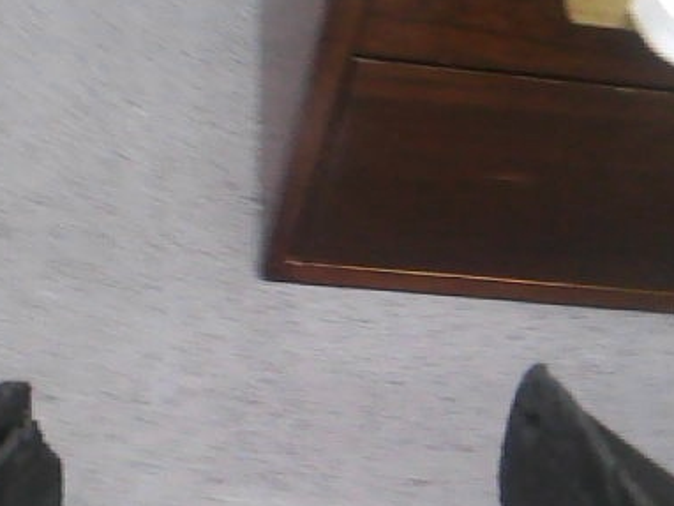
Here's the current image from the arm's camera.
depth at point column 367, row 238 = 34 centimetres
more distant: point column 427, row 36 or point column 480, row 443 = point column 480, row 443
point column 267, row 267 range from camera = 35 centimetres
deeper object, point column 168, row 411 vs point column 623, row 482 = point column 168, row 411
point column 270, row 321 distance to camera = 34 centimetres
